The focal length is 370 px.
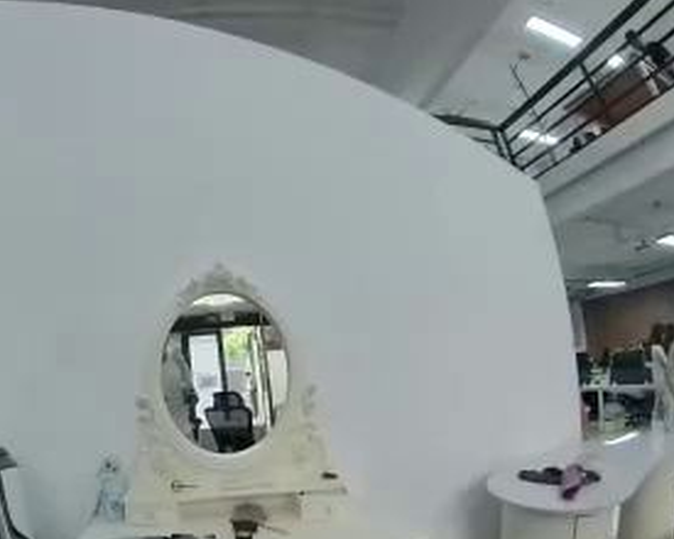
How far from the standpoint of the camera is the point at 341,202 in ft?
5.245

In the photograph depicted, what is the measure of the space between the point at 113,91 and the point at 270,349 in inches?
50.90

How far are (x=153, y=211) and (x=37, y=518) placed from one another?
4.096ft

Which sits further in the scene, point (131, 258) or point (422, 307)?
point (422, 307)

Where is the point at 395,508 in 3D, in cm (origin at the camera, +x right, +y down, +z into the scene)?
(29.3, 88.7, 132.8)

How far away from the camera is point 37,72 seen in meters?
1.318

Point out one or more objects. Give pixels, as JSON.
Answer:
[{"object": "vanity", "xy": [251, 537]}]

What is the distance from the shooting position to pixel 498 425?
161.0 centimetres

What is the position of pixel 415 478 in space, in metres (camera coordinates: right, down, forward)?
(0.359, 0.785, 1.392)

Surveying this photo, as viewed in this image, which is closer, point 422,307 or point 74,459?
point 74,459

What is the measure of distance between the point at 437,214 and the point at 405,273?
34.3 centimetres

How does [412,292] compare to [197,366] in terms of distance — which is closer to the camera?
[197,366]

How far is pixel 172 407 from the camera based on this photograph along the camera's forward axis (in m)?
1.133

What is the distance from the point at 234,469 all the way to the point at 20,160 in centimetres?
151.2

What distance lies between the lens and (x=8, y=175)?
1127mm

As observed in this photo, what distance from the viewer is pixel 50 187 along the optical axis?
1.175m

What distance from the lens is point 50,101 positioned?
1.289 metres

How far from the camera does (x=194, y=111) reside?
1.496 metres
